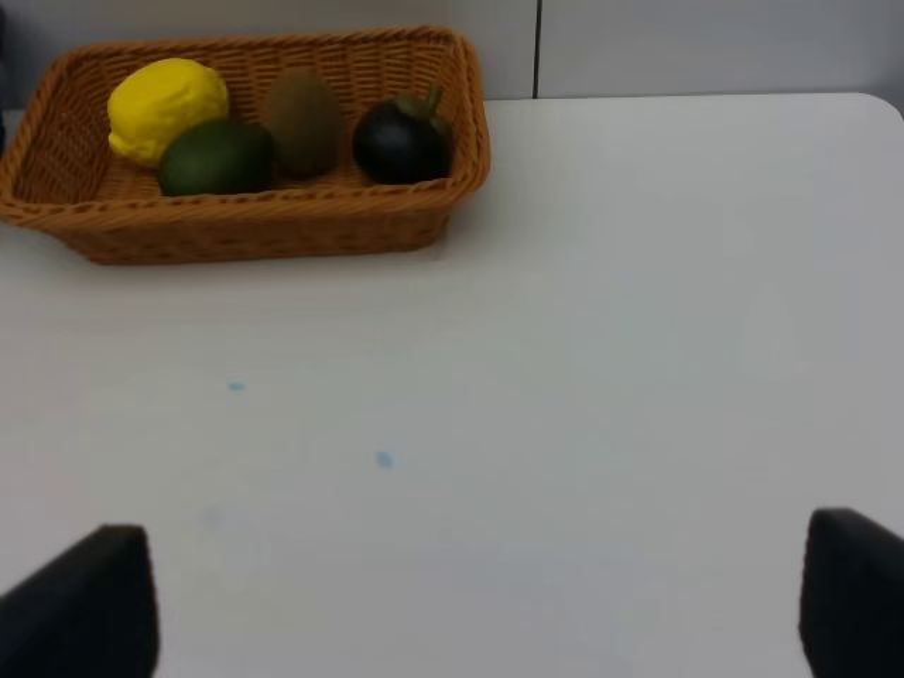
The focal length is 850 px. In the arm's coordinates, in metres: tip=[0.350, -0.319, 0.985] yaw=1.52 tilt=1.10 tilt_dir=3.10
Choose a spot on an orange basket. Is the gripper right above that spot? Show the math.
Orange basket: at (254, 233)
Going straight down, the gripper lands: below the image
Gap right in the image ~ -0.129 m
Gap up in the image ~ 0.347 m
Image right, in the arm's axes = (cos(yaw), sin(yaw)) = (cos(1.52), sin(1.52)) = (0.051, 0.999)
Image up, in the arm's axes = (-sin(yaw), cos(yaw)) = (-0.999, 0.051)
Move = gap right * image right + gap up * image up = -0.129 * (0.051, 0.999) + 0.347 * (-0.999, 0.051) = (-0.353, -0.111) m
Goal = tip + move = (0.350, -0.319) + (-0.353, -0.111) = (-0.003, -0.430) m
Distance to move = sqrt((-0.353)**2 + (-0.111)**2) = 0.370 m
Lined up (within 0.02 m)? 0.370 >= 0.02, so no
